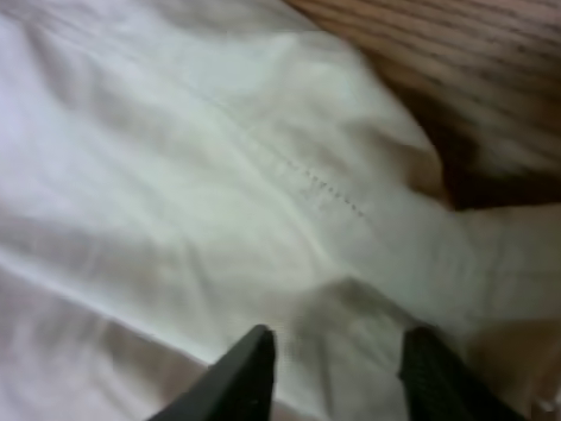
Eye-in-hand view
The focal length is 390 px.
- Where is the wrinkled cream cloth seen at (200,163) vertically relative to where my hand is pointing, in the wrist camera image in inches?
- Up by 1.2 in.
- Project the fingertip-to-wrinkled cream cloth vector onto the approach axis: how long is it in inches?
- ~2.1 in.
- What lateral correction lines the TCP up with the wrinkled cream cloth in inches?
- Left by 1.9 in.
